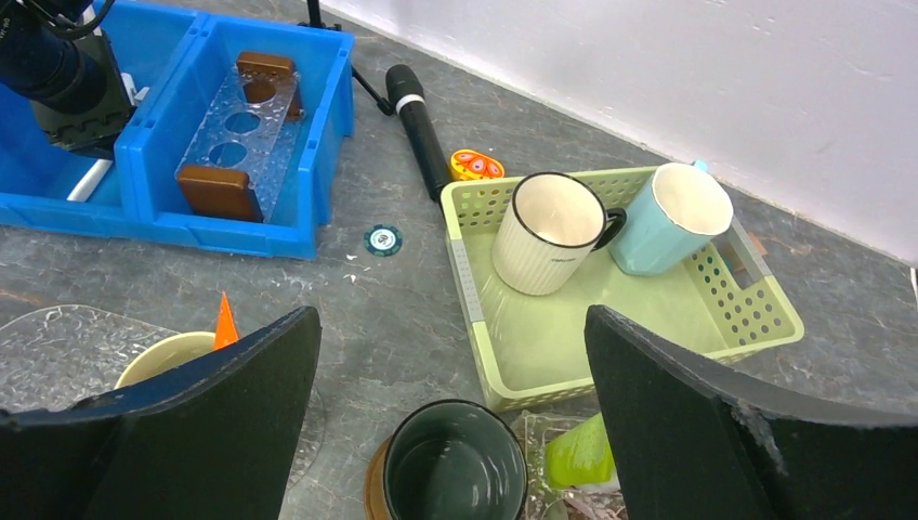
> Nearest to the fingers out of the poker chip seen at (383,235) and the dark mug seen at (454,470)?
dark mug
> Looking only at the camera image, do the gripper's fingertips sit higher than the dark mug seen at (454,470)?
yes
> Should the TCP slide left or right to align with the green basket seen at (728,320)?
right
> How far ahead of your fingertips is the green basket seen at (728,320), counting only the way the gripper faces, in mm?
174
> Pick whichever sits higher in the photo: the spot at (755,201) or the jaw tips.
the spot at (755,201)
